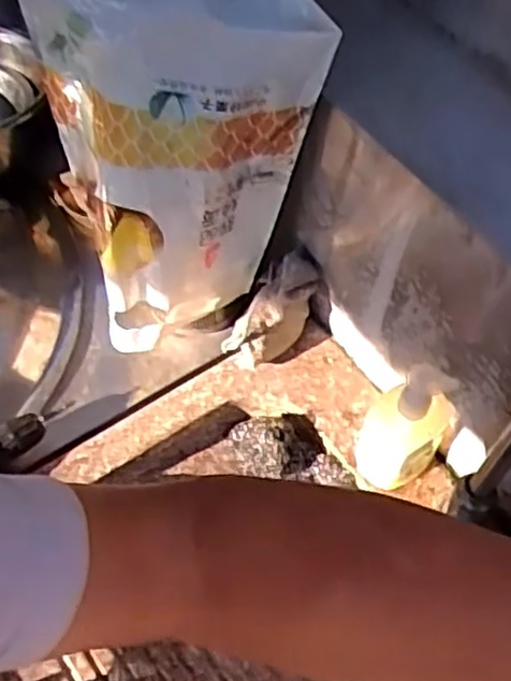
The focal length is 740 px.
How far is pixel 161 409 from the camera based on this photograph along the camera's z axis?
0.783 m

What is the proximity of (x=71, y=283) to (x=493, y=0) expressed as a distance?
0.549 m

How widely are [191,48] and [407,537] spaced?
371 millimetres

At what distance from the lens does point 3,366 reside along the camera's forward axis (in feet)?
2.680

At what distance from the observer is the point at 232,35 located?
50.1 centimetres

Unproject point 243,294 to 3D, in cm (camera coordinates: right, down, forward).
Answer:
(-1.3, -5.0, 81.4)

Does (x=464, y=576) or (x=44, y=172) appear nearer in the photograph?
(x=464, y=576)

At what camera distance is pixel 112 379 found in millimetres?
815

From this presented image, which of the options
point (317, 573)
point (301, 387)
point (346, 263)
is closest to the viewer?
point (317, 573)

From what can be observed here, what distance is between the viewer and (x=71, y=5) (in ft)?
1.713

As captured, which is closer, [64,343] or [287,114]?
[287,114]

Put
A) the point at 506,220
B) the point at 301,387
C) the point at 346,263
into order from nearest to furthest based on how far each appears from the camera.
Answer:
1. the point at 506,220
2. the point at 346,263
3. the point at 301,387

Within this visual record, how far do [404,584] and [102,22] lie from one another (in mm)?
430

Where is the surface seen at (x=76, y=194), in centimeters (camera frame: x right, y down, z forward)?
(-21.4, -17.5, 89.9)

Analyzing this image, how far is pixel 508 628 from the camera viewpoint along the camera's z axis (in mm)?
237

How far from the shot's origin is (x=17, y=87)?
954mm

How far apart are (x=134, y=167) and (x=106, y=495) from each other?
0.350m

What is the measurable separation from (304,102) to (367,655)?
426mm

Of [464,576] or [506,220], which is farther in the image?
[506,220]

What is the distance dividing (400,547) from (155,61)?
38.4cm

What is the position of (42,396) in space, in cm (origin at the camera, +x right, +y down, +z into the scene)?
(-22.9, 6.0, 81.2)

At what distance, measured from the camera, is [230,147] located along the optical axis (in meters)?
0.591

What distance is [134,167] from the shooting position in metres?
0.600
